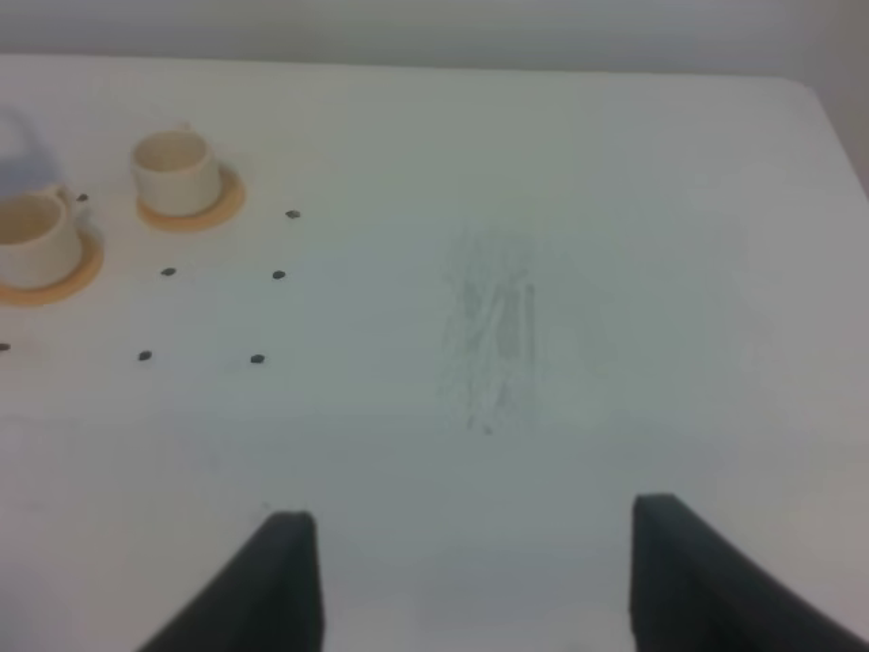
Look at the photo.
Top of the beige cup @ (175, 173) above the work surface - 4 centimeters.
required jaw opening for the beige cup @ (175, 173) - 5 centimeters.
